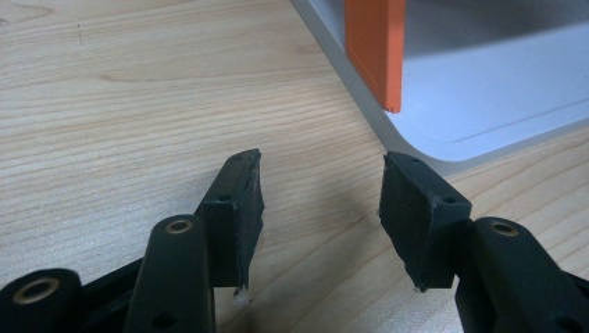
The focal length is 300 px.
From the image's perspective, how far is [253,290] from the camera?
0.311 ft

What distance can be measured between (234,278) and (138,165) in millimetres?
62

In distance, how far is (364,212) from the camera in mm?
114

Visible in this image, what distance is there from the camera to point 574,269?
4.50 inches

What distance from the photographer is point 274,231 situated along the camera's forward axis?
0.345 feet

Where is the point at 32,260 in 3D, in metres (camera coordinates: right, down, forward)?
(-0.078, 0.028, 0.090)

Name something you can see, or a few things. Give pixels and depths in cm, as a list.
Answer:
- wooden table (125,104): 12.2 cm

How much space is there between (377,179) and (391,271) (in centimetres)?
3.6

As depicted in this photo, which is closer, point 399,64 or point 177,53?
point 399,64

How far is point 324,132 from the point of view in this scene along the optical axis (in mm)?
130

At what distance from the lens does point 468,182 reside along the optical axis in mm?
128

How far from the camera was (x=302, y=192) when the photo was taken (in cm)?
11.4

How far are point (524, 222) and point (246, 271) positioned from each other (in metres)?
0.116

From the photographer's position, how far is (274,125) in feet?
0.419

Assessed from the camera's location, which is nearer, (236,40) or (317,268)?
(317,268)

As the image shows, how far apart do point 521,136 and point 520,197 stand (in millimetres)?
27

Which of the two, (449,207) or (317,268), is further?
(317,268)

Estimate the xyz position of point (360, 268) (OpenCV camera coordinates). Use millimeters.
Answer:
(23, 35, 103)
